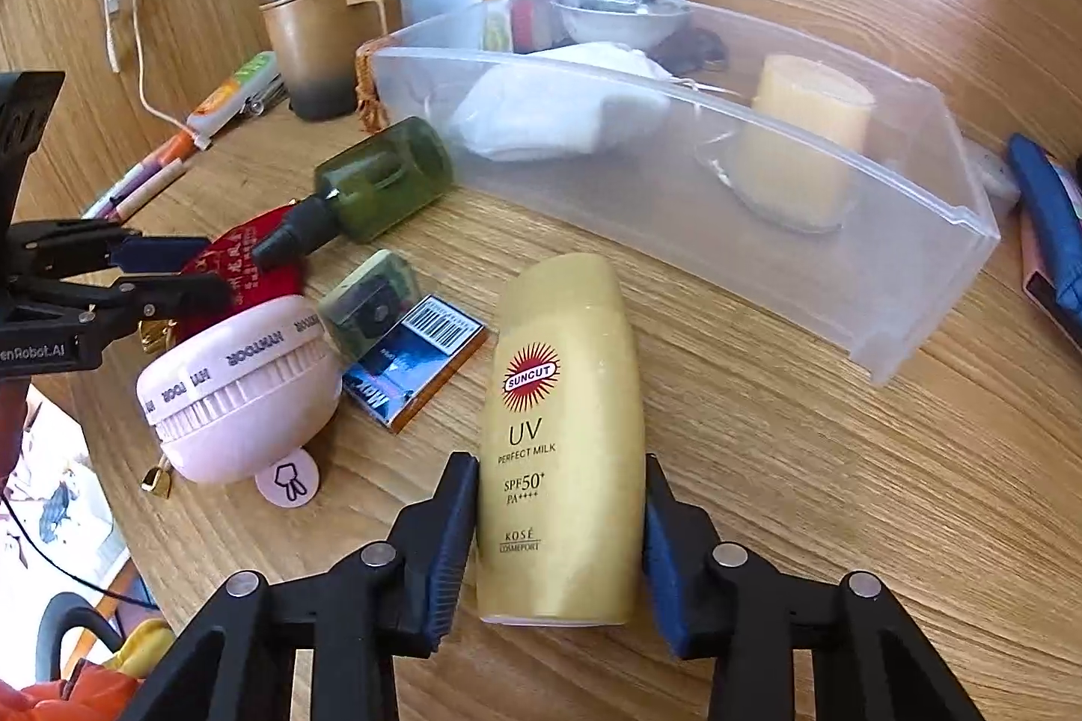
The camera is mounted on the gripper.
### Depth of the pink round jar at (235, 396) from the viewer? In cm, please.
9.4 cm

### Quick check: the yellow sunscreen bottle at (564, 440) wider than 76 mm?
no

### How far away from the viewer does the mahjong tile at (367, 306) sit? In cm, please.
14.4 cm

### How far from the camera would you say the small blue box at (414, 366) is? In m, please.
0.146 m

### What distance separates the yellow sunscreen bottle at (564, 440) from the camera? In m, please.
0.100 m

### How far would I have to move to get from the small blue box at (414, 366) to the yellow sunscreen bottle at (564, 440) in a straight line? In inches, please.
2.7 in

